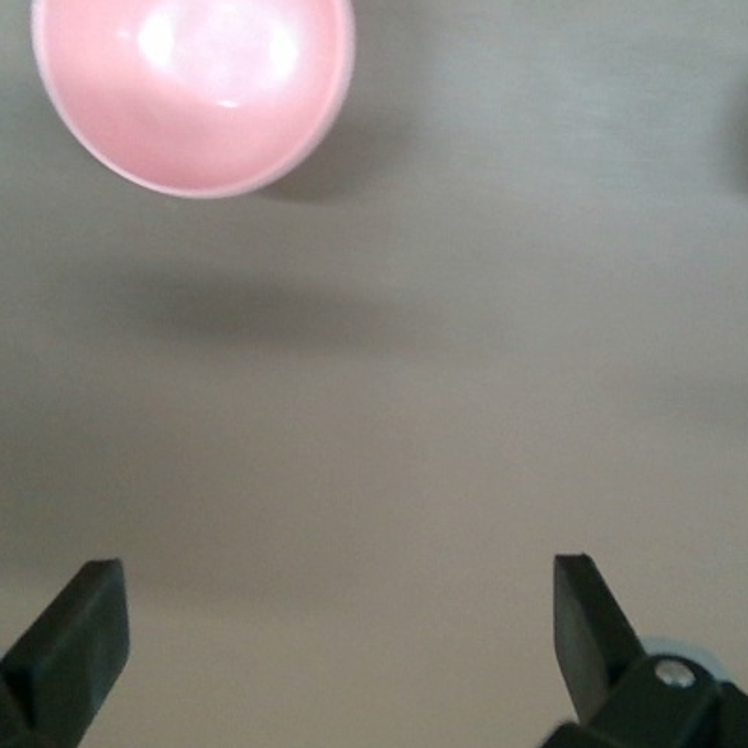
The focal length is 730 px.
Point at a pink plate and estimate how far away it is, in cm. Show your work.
Pixel: (192, 12)
Endpoints: (32, 30), (353, 30)
Apparent span = 353 - 32 = 321 px
Physical span ≈ 13.8 cm
Distance from the camera = focal length · physical span / apparent span = 730 · 13.8 / 321 = 31.4 cm
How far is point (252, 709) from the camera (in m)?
0.453
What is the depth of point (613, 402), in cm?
39.6
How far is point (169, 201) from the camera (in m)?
0.379
